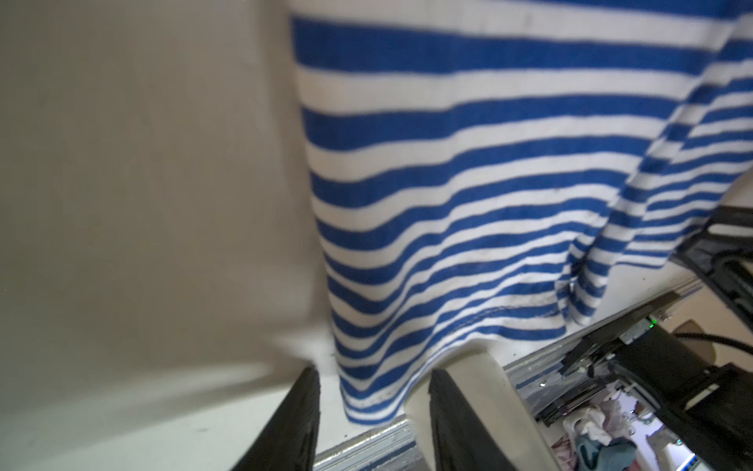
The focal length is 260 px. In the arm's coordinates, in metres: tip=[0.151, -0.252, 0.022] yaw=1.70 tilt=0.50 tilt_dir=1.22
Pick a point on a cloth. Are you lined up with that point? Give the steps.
Cloth: at (529, 139)
Going straight down, the gripper lands at: (375, 382)
Gap right in the image: about 0.036 m
Gap up in the image: about 0.078 m
Image right, in the arm's axes = (cos(yaw), sin(yaw)) = (cos(1.70), sin(1.70)) = (-0.129, 0.992)
Image up, in the arm's axes = (-sin(yaw), cos(yaw)) = (-0.992, -0.129)
Move = gap right * image right + gap up * image up = 0.036 * (-0.129, 0.992) + 0.078 * (-0.992, -0.129) = (-0.082, 0.026) m
Goal = tip + move = (0.151, -0.252) + (-0.082, 0.026) = (0.069, -0.226) m
Distance to move = sqrt((-0.082)^2 + 0.026^2) = 0.086 m
Lined up (within 0.02 m)? 0.086 >= 0.02, so no
